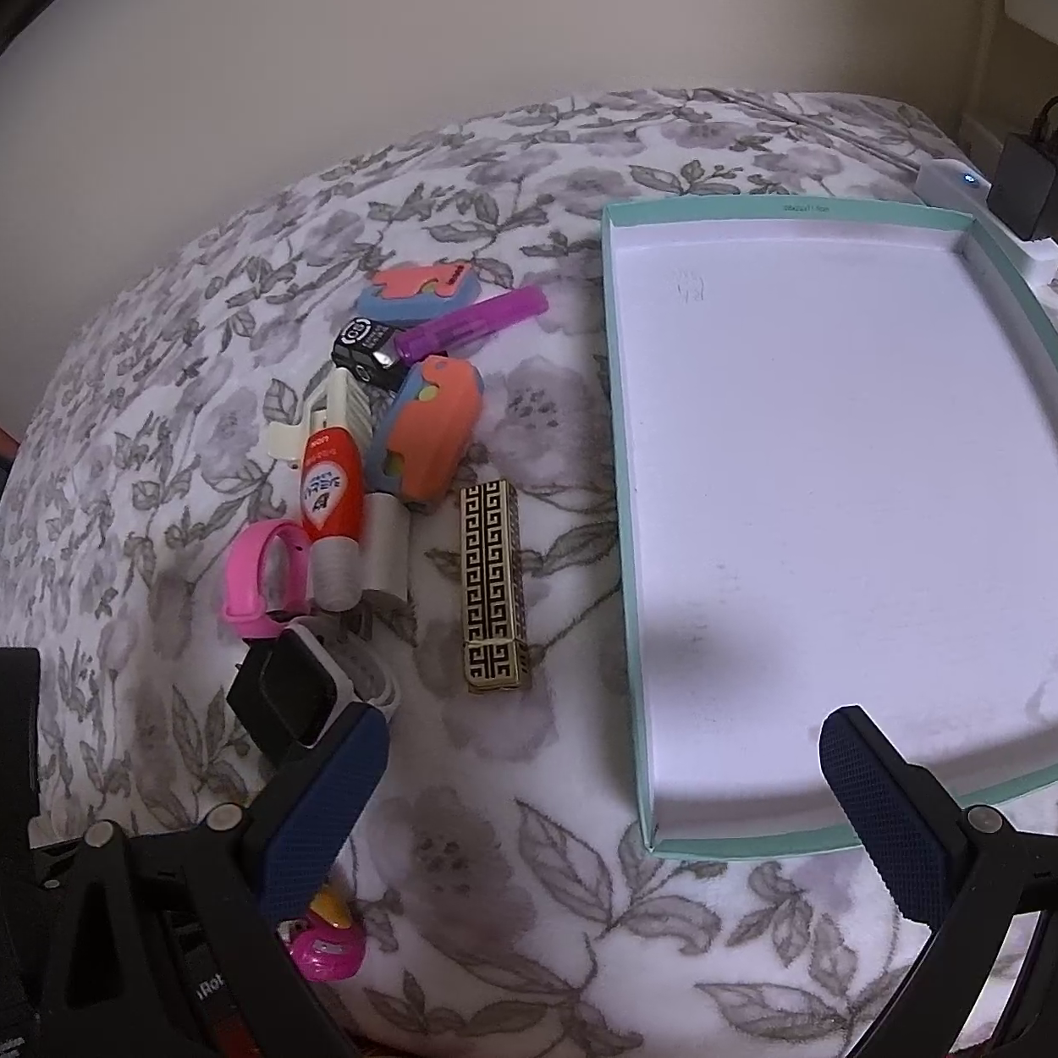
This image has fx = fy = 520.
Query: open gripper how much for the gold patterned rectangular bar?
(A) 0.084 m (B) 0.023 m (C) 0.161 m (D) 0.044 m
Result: B
